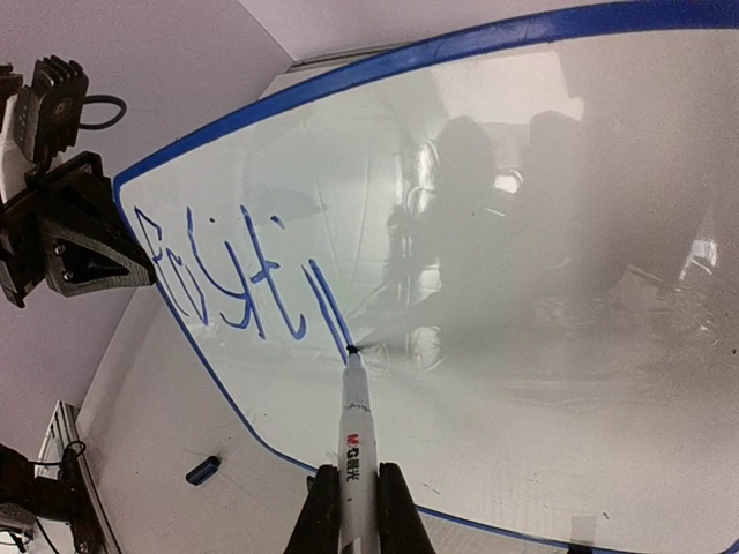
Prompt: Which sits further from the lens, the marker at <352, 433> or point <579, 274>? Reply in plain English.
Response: Of point <579, 274> and the marker at <352, 433>, the more distant from the viewpoint is the marker at <352, 433>.

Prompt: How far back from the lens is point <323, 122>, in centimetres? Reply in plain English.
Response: In this image, the depth of point <323, 122> is roughly 9.4 cm.

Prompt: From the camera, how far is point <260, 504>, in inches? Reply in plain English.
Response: Point <260, 504> appears at a camera distance of 10.8 in.

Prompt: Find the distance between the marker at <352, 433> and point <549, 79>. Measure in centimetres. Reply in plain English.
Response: Going straight from the marker at <352, 433> to point <549, 79> covers 9.6 cm.

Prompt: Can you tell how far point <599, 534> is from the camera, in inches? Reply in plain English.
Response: Point <599, 534> sits 5.1 in from the camera.

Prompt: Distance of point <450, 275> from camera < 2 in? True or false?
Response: False.

